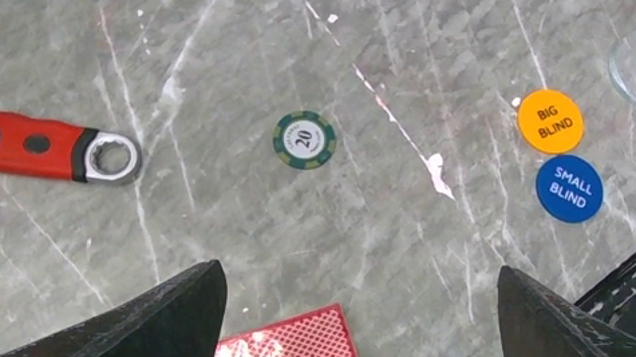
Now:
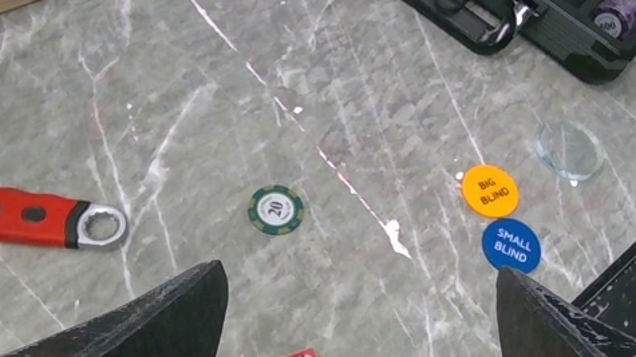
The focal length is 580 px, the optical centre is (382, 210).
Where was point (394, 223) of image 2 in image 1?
[437, 158]
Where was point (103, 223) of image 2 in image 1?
[114, 154]
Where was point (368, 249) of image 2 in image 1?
[407, 187]
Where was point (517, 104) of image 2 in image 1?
[592, 14]
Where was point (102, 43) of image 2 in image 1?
out of view
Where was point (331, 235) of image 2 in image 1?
[365, 171]
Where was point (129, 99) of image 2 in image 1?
[140, 4]
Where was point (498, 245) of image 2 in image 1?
[554, 187]
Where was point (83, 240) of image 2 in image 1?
[92, 173]
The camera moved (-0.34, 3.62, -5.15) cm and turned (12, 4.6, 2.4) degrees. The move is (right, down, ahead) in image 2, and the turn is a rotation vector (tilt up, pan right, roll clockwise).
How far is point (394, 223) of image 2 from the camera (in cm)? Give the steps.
Same point in image 1: (437, 158)
Lens distortion: small
Corrected for the turn = (437, 158) rotated by (-12, -4.6, -2.4) degrees = (391, 279)
Shift in y = 279 − 223 = 56 px
Pixels from centre = 279 − 210 = 69 px
Depth = (focal length × move down − pixels from centre × move ahead) ÷ shift = (580 × 3.62 − 69 × (-5.15)) ÷ 56 = (2099.6 − (-355.35)) ÷ 56 = 2454.95 ÷ 56 = 43.8 cm
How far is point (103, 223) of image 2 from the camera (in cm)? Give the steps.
Same point in image 1: (114, 154)
Lens distortion: small
Corrected for the turn = (114, 154) rotated by (-12, -4.6, -2.4) degrees = (54, 289)
Shift in y = 289 − 223 = 66 px
Pixels from centre = 289 − 210 = 79 px
Depth = (focal length × move down − pixels from centre × move ahead) ÷ shift = (580 × 3.62 − 79 × (-5.15)) ÷ 66 = (2099.6 − (-406.85)) ÷ 66 = 2506.45 ÷ 66 = 38.0 cm
